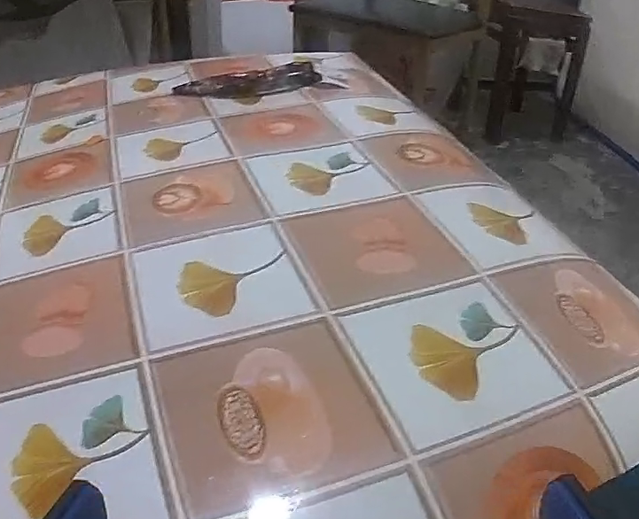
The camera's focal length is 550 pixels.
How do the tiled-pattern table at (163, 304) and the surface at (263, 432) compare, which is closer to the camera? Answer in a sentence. Looking at the tiled-pattern table at (163, 304) and the surface at (263, 432), the camera sits closer to the surface at (263, 432).
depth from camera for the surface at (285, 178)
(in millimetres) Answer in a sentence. The image puts the surface at (285, 178) at a depth of 413mm.
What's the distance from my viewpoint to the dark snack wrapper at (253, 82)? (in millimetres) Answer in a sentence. The dark snack wrapper at (253, 82) appears at a camera distance of 579mm.
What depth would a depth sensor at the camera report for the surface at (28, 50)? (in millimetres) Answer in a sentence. From where the picture was taken, the surface at (28, 50) is about 1263mm away.
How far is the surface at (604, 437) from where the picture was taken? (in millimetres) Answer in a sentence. The z-distance from the camera to the surface at (604, 437) is 233mm.
